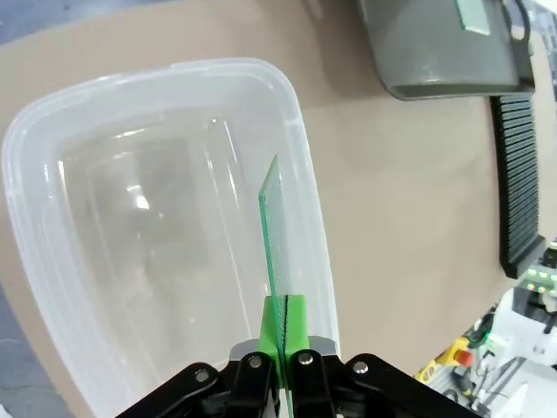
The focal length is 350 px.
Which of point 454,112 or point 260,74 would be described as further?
point 454,112

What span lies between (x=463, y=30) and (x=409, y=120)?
0.172 m

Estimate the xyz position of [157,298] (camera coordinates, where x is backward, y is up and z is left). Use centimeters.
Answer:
(-31.1, -8.5, 11.6)

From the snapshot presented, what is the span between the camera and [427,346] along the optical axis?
52.4 cm

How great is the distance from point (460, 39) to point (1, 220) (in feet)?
1.929

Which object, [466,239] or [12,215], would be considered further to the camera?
[466,239]

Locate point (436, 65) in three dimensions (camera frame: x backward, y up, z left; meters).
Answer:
(-0.385, 0.185, -0.202)

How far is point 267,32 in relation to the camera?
0.332 meters

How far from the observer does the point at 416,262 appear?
475 millimetres

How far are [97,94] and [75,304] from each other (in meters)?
0.195

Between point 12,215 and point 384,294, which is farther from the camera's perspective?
point 384,294

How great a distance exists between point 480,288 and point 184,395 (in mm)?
658

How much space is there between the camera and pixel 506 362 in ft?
2.678

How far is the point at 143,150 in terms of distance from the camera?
292mm

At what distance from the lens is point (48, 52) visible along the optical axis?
240mm

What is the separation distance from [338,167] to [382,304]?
0.677 feet

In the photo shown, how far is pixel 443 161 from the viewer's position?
0.479 metres

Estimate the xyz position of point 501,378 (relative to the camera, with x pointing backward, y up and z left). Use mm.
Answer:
(-982, -619, -829)

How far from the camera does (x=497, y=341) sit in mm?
812

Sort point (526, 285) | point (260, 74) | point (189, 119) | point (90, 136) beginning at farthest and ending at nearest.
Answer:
1. point (526, 285)
2. point (189, 119)
3. point (90, 136)
4. point (260, 74)

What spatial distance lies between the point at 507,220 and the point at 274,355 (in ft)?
2.130

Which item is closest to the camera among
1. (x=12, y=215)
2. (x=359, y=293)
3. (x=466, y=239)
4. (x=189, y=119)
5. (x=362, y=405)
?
(x=362, y=405)

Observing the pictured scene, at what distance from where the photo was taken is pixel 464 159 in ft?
1.663
